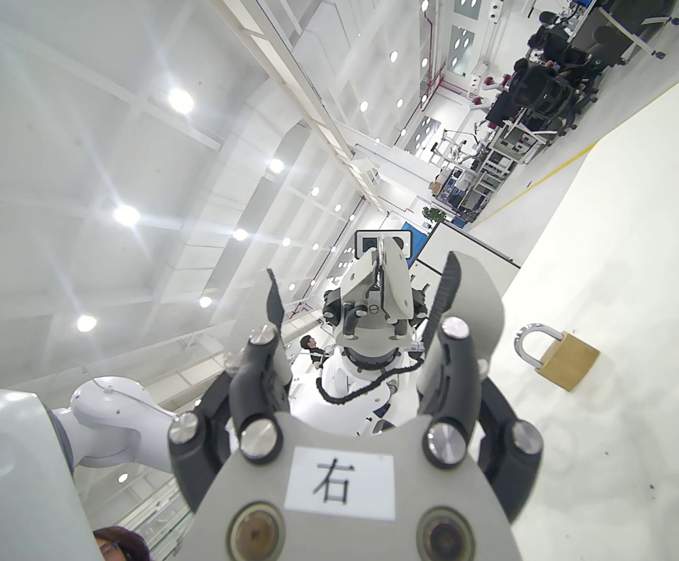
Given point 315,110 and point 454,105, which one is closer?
point 315,110

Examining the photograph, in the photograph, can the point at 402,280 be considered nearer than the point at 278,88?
Yes

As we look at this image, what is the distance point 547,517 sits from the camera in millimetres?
161

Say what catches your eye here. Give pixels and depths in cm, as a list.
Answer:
- lock (562, 360): 21.1 cm
- key (380, 256): 18.9 cm

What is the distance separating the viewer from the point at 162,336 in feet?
12.552

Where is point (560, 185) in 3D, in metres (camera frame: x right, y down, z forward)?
(2.249, -0.844, 2.551)

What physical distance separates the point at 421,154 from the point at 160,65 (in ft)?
17.993

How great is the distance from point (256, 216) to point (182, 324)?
7.192 ft

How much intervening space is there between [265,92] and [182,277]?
9.115 feet

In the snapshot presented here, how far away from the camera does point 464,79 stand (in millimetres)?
5664

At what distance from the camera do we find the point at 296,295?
6799 millimetres

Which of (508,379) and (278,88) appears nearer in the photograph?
(508,379)

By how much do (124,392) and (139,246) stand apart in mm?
3288

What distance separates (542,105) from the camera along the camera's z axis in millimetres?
3493

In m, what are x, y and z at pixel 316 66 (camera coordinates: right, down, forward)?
(-0.413, -2.902, 3.548)

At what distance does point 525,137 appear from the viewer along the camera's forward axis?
4392 millimetres

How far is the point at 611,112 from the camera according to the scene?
2.248 metres

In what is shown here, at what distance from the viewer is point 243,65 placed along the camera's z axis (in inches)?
109.70
